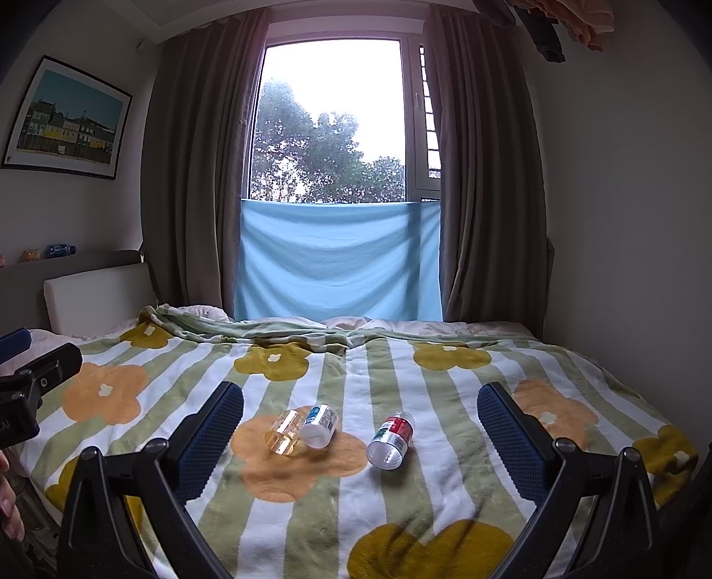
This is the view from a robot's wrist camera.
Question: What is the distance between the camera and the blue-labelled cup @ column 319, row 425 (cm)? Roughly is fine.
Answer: 47

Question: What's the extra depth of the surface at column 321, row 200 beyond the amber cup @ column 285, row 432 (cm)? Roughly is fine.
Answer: 94

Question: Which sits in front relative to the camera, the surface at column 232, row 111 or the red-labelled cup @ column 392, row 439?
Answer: red-labelled cup @ column 392, row 439

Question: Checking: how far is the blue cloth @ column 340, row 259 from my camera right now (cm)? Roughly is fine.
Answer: 140

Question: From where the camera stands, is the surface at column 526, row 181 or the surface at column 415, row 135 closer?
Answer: surface at column 526, row 181

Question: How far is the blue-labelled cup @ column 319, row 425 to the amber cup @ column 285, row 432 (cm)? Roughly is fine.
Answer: 7

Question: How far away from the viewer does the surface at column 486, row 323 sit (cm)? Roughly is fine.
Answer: 119

